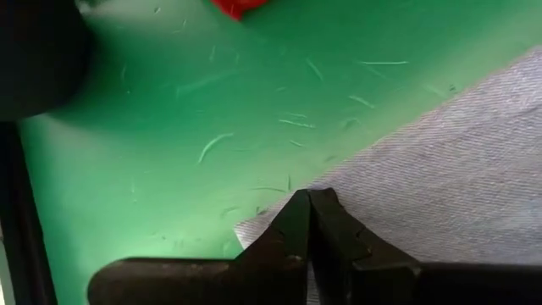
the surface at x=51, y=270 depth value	0.158 meters
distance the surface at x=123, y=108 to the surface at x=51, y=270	0.104 meters
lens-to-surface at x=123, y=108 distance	0.156 meters
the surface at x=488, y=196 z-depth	0.092 meters
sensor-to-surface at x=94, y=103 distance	0.165 meters
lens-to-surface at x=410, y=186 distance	0.101 meters
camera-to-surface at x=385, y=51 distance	0.108 meters
